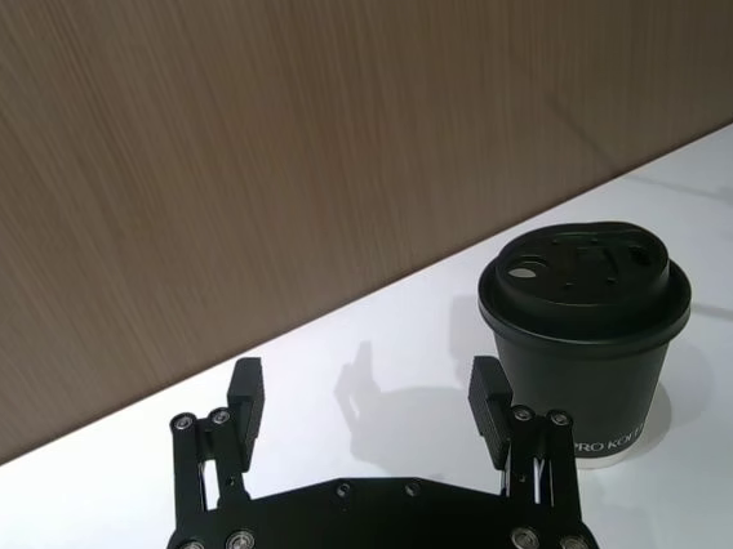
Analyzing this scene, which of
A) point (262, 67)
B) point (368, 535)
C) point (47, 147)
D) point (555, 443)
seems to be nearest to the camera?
point (368, 535)

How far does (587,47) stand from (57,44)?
1.365 ft

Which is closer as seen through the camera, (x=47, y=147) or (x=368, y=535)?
(x=368, y=535)

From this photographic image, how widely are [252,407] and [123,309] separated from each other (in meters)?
0.22

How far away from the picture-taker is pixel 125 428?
1.137 ft

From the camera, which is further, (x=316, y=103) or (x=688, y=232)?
(x=688, y=232)

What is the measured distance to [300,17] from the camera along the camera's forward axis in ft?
1.06

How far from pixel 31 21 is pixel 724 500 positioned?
1.349 ft

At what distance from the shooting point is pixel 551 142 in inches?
18.81

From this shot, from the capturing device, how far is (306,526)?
0.12 meters

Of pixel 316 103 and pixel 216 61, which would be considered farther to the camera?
pixel 316 103

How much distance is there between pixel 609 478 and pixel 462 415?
0.08 meters

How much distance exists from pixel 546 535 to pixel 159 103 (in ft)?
0.98

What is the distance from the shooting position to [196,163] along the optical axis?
1.074ft

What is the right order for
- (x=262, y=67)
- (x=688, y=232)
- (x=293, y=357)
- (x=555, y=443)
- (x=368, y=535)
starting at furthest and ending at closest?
(x=688, y=232)
(x=293, y=357)
(x=262, y=67)
(x=555, y=443)
(x=368, y=535)

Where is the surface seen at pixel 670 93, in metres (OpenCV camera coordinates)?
(0.315, -0.188, 0.532)

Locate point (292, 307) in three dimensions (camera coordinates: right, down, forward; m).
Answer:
(-0.060, 0.026, 0.408)

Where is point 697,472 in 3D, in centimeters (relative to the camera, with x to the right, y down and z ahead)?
(15.8, 9.4, 24.6)

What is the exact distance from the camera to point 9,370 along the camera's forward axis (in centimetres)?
32.0

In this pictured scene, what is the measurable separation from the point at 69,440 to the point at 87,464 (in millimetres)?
34

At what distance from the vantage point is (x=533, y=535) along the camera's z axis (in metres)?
0.12

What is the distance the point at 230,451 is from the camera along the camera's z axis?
155mm

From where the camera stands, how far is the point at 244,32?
0.31 meters
